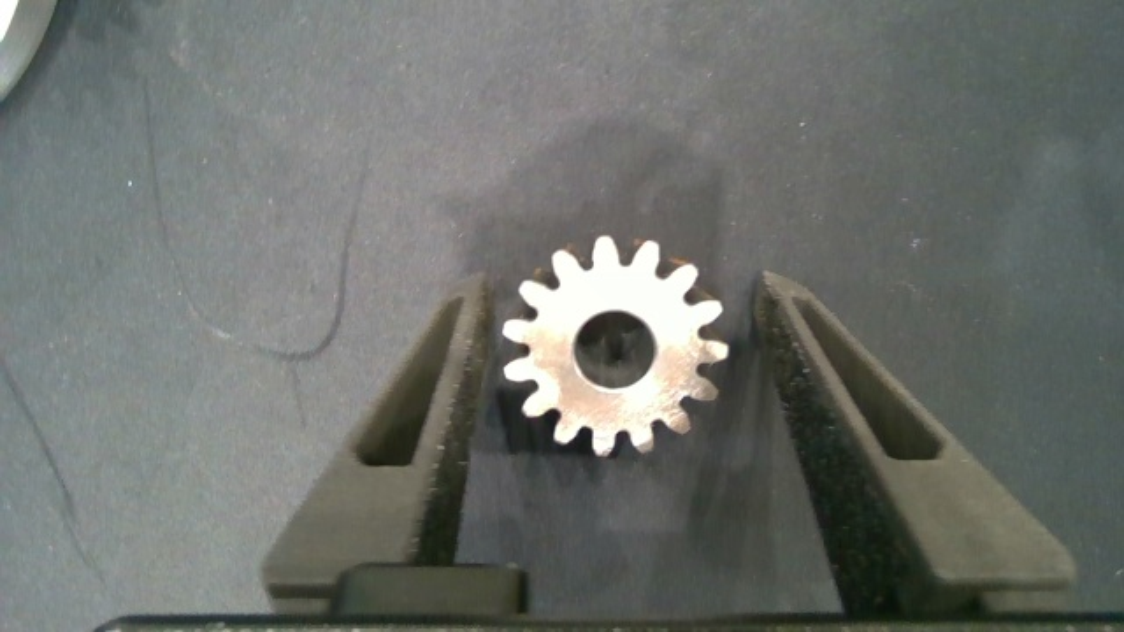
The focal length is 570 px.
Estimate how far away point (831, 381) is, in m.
0.089
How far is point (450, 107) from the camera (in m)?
0.124
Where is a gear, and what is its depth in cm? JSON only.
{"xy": [626, 336], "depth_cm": 12.5}
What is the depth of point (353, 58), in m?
0.123
